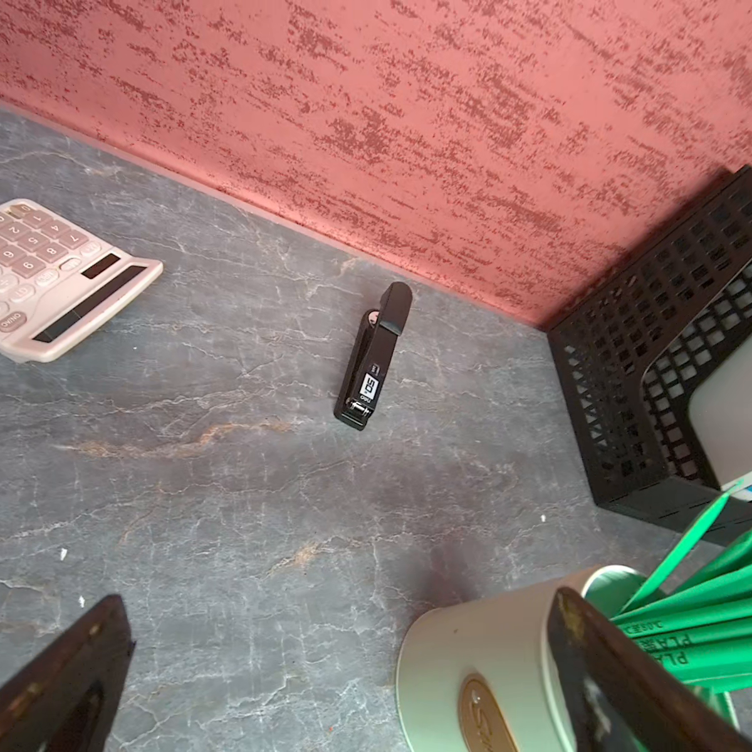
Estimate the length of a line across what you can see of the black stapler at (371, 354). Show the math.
Actual span ~ 14.9 cm
Edge pixels: (347, 425), (397, 282)
Apparent span = sqrt((397 - 347)**2 + (425 - 282)**2) = 151 px
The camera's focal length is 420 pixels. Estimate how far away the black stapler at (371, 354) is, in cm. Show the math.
Depth = focal length * actual span / apparent span = 420 * 14.9 / 151 = 41.4 cm
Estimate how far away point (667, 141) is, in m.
0.45
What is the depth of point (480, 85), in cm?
41.7
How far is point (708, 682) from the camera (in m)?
0.21
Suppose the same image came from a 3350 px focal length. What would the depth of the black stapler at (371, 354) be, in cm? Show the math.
Depth = focal length * actual span / apparent span = 3350 * 14.9 / 151 = 330.6 cm
